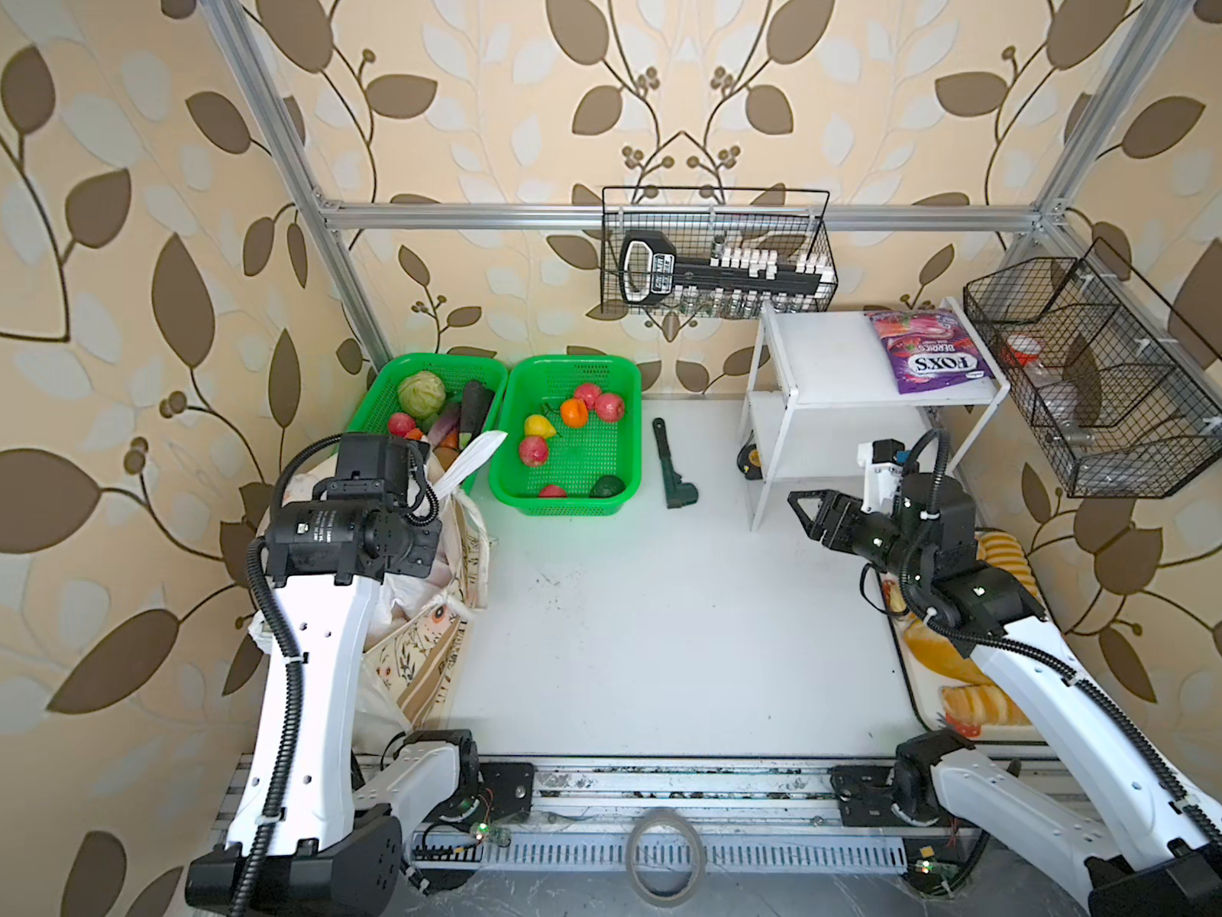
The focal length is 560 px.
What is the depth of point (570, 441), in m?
1.144
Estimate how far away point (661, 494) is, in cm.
106.7
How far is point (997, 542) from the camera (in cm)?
96.0
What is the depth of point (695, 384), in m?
1.238
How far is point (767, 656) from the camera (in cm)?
84.3
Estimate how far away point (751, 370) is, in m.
0.977
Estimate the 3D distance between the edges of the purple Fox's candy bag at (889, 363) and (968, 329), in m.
0.134
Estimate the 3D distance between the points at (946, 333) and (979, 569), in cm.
38.5
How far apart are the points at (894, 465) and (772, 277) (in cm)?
34.0
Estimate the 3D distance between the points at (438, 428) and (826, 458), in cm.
71.1
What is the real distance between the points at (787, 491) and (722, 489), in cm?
15.6
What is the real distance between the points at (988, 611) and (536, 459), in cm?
76.7
